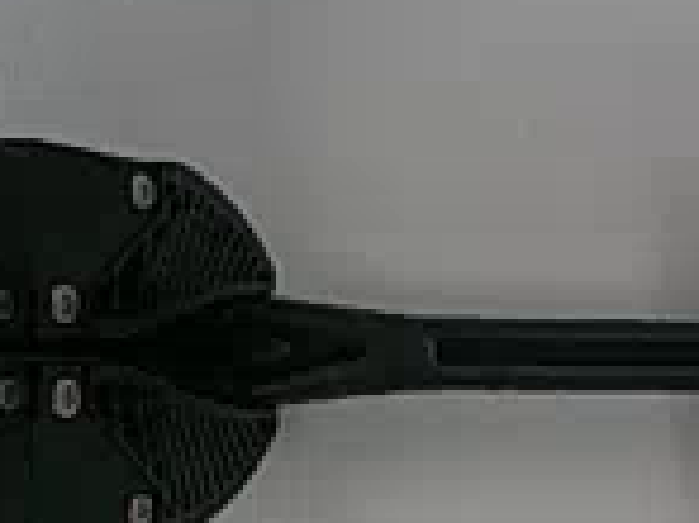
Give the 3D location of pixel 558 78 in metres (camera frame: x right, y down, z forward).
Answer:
(0.048, -0.042, 0.234)

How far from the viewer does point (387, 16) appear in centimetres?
23.6

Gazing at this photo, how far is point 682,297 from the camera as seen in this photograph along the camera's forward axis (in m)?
0.22

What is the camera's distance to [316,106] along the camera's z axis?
230 millimetres

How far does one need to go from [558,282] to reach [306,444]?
63 mm

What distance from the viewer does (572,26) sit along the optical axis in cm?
23.7

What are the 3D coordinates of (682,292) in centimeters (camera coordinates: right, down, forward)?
(7.5, 0.7, 22.4)

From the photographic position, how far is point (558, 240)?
0.23 meters

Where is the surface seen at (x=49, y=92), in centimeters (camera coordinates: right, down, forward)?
(-5.7, -3.3, 22.9)

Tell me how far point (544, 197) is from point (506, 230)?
0.01m

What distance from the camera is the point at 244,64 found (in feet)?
0.76

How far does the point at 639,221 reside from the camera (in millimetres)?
227

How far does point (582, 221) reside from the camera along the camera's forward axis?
22.7 centimetres

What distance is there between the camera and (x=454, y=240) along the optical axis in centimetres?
22.5
